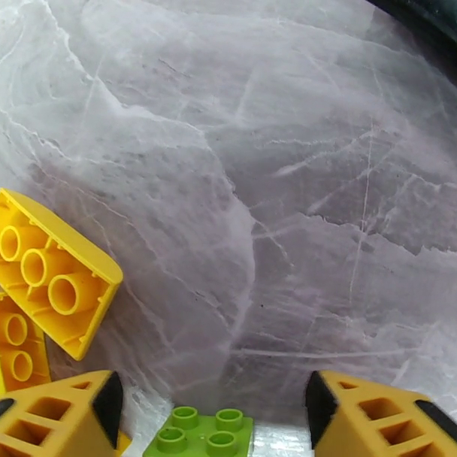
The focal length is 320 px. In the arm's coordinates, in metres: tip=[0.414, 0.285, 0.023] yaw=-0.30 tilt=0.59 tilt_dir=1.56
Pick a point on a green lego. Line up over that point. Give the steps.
Green lego: at (200, 443)
Where the gripper would land: (226, 372)
Error right in the picture ≈ -0.005 m
Error up in the picture ≈ -0.018 m
Picture right, in the arm's axes = (cos(yaw), sin(yaw)) = (cos(-0.30), sin(-0.30)) = (0.955, -0.296)
Picture up, in the arm's axes = (-sin(yaw), cos(yaw)) = (0.296, 0.955)
Move = error right × picture right + error up × picture up = -0.005 × (0.955, -0.296) + (-0.018) × (0.296, 0.955) = (-0.010, -0.016) m
Target = tip + move = (0.414, 0.285) + (-0.010, -0.016) = (0.404, 0.269) m
Distance to move = √((-0.010)² + (-0.016)²) = 0.019 m
Already lined up (within 0.02 m)? 0.019 < 0.02, so yes
